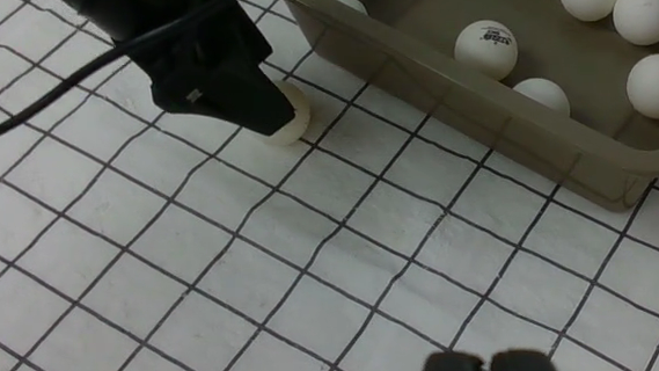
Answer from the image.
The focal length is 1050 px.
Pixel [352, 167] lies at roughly 0.653 m from the camera.
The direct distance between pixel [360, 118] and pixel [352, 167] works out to 0.040 m.
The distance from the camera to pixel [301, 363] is 0.572 m.
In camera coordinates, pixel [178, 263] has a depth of 0.620 m.
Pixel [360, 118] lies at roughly 0.677 m from the camera.
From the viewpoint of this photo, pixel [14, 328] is 0.605 m away.
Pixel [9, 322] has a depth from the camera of 0.607 m.
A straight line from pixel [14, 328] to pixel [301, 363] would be 0.161 m long.
